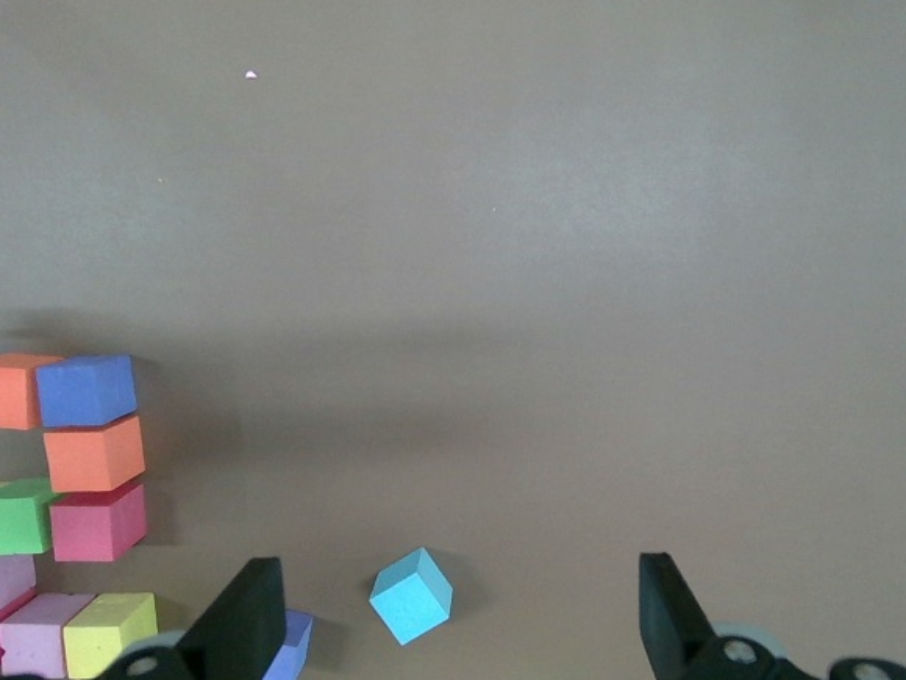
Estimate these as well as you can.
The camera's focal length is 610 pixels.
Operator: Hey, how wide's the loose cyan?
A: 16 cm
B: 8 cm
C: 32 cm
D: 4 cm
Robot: B
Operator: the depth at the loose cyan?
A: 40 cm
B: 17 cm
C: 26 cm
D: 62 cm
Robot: D
